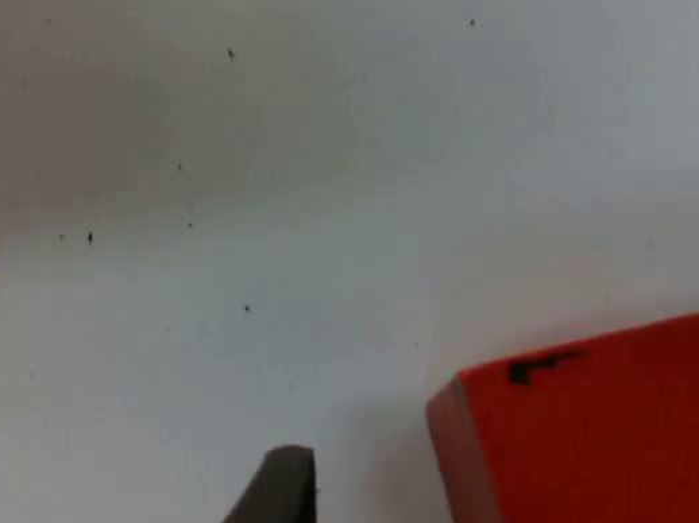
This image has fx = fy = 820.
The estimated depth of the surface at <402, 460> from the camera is 152 millimetres.
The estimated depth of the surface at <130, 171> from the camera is 165 millimetres.
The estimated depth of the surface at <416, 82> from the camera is 172 millimetres.
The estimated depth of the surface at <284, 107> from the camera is 170 millimetres.
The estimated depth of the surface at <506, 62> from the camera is 174 millimetres.
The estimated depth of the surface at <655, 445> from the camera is 103 millimetres.
